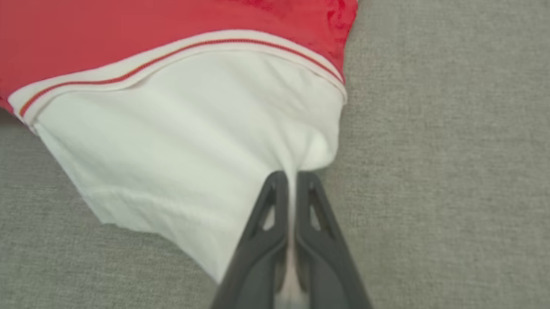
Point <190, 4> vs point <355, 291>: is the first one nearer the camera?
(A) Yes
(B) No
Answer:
(B)
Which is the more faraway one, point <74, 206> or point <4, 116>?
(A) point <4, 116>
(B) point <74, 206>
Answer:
(A)
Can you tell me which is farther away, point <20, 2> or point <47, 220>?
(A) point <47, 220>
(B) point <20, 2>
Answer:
(B)
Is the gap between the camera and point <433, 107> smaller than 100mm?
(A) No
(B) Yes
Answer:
(A)
